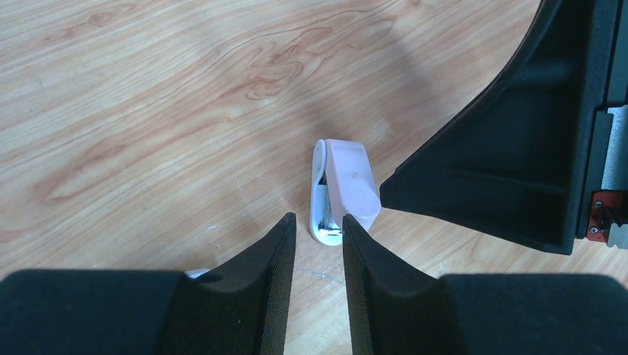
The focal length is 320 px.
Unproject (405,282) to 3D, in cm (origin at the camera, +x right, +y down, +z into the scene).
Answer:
(2.0, 2.3, 7.3)

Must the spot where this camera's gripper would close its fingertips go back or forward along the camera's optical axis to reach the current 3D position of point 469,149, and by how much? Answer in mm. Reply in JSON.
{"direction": "back", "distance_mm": 20}

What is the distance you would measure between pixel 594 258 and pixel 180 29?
1.205 feet

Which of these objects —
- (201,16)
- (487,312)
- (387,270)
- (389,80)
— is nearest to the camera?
(487,312)

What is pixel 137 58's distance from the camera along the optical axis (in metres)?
0.20

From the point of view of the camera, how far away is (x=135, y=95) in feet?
0.63

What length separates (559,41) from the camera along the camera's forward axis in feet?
0.33

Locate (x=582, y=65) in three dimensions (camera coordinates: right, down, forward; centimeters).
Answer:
(7.9, -3.5, 9.5)

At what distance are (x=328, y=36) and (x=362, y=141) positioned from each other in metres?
0.08

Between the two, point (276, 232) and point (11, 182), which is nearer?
point (276, 232)

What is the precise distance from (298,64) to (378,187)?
0.10 m

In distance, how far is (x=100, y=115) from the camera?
0.609 feet

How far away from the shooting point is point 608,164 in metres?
0.10

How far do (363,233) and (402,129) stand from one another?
0.14 meters

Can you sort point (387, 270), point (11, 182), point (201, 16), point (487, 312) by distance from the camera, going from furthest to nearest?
point (201, 16) > point (11, 182) > point (387, 270) > point (487, 312)

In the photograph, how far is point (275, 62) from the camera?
0.22 meters

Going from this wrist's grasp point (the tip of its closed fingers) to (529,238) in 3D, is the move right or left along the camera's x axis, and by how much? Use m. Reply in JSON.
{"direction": "right", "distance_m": 0.080}

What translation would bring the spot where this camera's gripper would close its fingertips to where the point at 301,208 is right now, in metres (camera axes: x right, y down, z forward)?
(-0.011, 0.000, 0.059)

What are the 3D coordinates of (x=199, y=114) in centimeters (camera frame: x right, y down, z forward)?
(-7.6, -4.2, 20.1)

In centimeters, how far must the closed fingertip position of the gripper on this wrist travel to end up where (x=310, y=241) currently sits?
6.2

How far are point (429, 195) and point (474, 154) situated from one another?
0.091 feet

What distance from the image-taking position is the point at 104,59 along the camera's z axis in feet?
0.63

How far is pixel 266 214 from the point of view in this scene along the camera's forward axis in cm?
20.3

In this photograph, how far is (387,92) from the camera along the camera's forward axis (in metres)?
0.24

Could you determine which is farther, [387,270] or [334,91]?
[334,91]

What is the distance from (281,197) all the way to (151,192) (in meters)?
0.08

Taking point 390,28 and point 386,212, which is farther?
point 390,28
